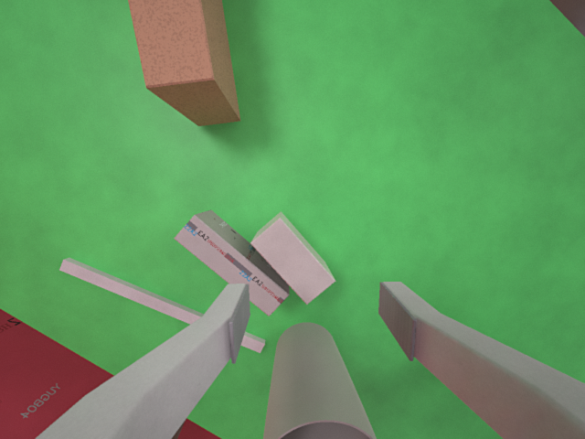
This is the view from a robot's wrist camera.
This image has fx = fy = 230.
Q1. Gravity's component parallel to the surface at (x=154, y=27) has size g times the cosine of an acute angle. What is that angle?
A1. 90°.

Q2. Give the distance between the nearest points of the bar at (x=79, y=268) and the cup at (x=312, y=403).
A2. 11 mm.

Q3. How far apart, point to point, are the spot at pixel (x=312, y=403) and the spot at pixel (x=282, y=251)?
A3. 90 mm.

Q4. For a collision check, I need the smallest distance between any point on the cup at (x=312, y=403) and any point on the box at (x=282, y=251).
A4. 39 mm.

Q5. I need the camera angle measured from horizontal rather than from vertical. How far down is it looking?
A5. 82°.

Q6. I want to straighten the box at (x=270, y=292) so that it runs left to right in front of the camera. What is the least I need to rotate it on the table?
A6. 42°.

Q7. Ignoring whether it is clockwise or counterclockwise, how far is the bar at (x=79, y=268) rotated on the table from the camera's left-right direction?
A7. 26°.

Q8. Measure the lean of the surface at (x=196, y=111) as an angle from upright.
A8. 0°.

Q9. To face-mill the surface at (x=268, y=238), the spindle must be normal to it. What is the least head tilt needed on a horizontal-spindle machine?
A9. 90°.

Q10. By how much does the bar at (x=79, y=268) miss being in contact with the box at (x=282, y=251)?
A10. 70 mm.

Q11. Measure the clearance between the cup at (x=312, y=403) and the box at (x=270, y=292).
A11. 35 mm.

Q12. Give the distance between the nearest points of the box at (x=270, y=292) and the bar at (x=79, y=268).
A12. 46 mm.

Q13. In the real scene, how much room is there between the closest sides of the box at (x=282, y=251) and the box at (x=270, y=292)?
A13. 7 mm.

